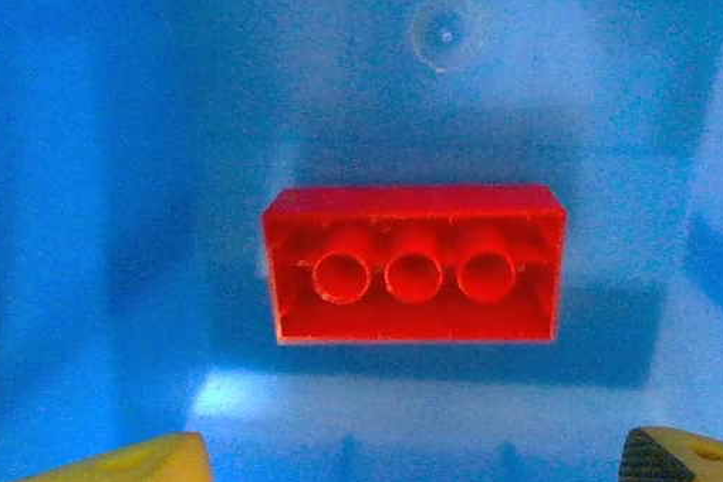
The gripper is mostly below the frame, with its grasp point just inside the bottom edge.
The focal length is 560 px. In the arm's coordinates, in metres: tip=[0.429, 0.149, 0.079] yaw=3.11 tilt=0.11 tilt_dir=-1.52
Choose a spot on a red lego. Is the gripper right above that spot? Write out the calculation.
Red lego: at (449, 262)
Where the gripper would land: (415, 353)
Error right in the image: about 0.007 m
Error up in the image: about 0.021 m
Image right, in the arm's axes = (cos(yaw), sin(yaw)) = (cos(3.11), sin(3.11)) = (-1.000, 0.032)
Image up, in the arm's axes = (-sin(yaw), cos(yaw)) = (-0.032, -1.000)
Move = error right * image right + error up * image up = 0.007 * (-1.000, 0.032) + 0.021 * (-0.032, -1.000) = (-0.008, -0.021) m
Target = tip + move = (0.429, 0.149) + (-0.008, -0.021) = (0.421, 0.128) m
Length of the move = sqrt((-0.008)^2 + (-0.021)^2) = 0.022 m
Lined up (within 0.02 m)? 0.022 >= 0.02, so no
